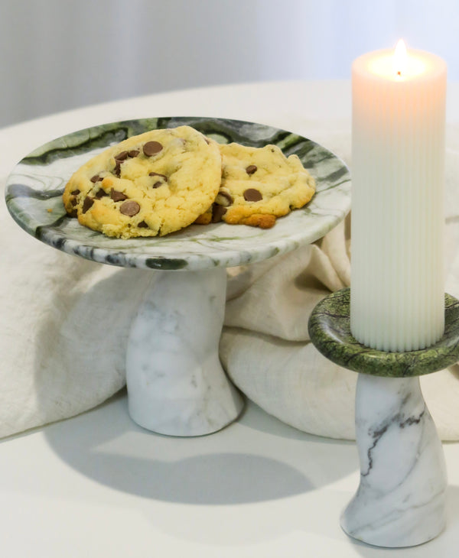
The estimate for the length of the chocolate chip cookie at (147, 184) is 9.5 centimetres.
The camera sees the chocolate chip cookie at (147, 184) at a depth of 81.3 centimetres.
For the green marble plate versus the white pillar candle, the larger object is the green marble plate.
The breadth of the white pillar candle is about 4.2 centimetres.
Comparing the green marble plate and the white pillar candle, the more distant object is the green marble plate.
